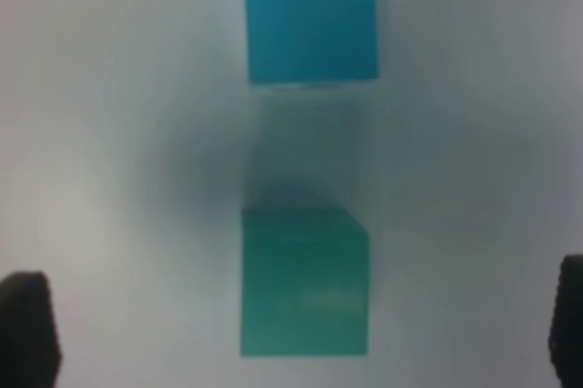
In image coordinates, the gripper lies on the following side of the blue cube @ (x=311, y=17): left.
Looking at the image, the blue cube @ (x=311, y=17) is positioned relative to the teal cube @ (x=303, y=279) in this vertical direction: up.
